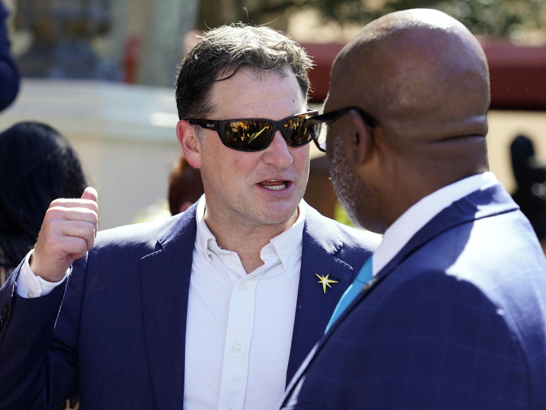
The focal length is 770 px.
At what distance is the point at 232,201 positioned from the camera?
8.67ft

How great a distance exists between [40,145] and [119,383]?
1296 mm

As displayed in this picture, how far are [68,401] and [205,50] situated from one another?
1504 mm

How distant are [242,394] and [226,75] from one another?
1.11 metres

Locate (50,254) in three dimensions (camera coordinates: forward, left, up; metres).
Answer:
(2.18, 0.62, -0.14)

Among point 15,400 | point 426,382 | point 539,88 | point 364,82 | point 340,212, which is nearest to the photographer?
point 426,382

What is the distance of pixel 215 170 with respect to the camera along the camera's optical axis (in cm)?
274

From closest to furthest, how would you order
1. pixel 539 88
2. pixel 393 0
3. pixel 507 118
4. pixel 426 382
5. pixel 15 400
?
pixel 426 382
pixel 15 400
pixel 539 88
pixel 393 0
pixel 507 118

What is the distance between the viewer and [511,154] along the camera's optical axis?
6.47m

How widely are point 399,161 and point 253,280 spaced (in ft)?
3.44

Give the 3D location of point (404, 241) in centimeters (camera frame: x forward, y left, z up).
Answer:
(152, -26, -7)

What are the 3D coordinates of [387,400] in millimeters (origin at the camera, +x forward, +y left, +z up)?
(1325, -197, -336)

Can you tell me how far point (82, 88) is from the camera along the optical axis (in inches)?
257

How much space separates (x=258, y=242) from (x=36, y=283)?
74 cm

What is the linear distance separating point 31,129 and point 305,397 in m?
2.26

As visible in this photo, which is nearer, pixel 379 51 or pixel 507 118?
pixel 379 51

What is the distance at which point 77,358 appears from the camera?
2480mm

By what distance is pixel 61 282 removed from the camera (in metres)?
2.28

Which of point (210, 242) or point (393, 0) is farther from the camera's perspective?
point (393, 0)

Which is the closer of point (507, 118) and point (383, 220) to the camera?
point (383, 220)

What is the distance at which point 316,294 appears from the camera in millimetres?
2436

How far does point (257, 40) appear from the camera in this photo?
9.01ft

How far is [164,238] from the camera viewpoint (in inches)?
103
